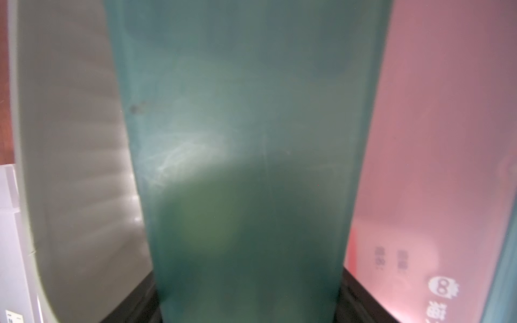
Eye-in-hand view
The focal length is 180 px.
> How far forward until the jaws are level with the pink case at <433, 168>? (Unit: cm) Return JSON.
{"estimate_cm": 1.2}
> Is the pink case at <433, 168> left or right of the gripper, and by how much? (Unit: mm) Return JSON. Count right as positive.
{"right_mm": 84}
